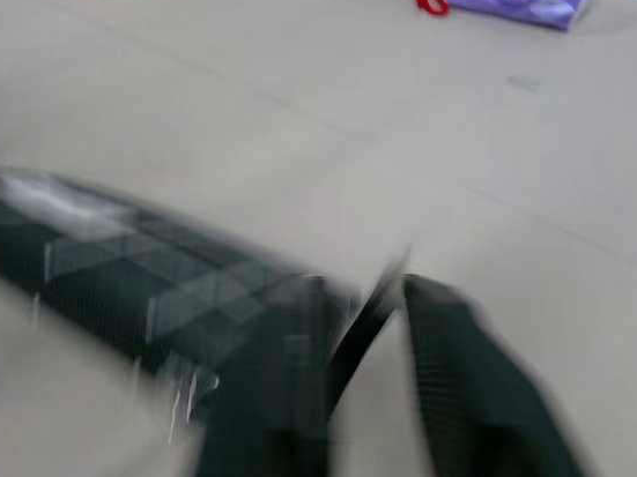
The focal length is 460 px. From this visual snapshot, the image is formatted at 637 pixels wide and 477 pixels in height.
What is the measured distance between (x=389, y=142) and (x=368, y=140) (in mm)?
15

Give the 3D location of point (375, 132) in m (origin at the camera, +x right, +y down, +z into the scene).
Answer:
(0.042, -0.078, 0.336)

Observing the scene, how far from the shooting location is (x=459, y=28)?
0.448 meters

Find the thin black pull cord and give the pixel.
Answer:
(365, 312)

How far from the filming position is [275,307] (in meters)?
0.079

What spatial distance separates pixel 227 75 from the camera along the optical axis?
1.251 ft

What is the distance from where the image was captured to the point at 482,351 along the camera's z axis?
0.072 metres

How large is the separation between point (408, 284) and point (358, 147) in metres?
0.240

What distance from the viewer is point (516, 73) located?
0.394 m

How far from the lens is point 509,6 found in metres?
0.448

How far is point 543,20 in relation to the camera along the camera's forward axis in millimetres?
444

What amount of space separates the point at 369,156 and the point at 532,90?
166mm

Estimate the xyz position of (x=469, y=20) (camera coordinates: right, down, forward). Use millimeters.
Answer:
(152, -220, 459)

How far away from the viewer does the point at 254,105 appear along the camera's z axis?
353 millimetres

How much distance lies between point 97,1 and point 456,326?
52.9cm
